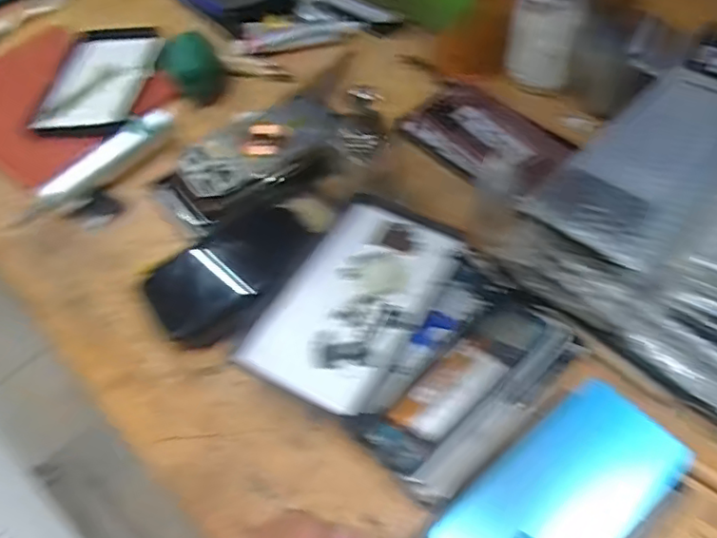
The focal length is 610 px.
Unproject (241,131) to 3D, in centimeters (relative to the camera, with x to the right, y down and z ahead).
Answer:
(-10.9, -12.7, 58.0)

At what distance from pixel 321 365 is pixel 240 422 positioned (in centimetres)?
8.2

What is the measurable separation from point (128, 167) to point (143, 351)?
0.710ft

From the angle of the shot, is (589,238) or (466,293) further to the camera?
(466,293)

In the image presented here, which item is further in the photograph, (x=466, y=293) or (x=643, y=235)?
(x=466, y=293)

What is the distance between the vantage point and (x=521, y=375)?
0.432m

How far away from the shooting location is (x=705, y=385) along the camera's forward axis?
36.3 cm

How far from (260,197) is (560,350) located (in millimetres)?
296

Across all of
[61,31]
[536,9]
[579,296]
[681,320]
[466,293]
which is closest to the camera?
[681,320]

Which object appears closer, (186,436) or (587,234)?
(587,234)

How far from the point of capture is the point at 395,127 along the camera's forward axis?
614 mm

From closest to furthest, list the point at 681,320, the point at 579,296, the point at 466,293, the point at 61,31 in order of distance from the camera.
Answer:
the point at 681,320 < the point at 579,296 < the point at 466,293 < the point at 61,31

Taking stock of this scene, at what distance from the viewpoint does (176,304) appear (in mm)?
479

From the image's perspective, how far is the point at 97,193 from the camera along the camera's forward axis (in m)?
0.597

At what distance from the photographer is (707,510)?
0.377 m

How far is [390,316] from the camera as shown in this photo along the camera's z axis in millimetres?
439

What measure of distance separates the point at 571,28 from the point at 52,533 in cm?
74.6

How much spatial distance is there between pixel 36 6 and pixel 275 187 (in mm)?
469

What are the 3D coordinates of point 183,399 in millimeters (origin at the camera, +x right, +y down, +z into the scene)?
(-133, 101, 467)

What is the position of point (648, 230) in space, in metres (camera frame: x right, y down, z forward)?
(0.182, -0.024, 0.381)

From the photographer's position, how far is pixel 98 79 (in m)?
0.696

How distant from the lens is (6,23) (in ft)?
2.489

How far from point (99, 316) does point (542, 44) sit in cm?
47.3
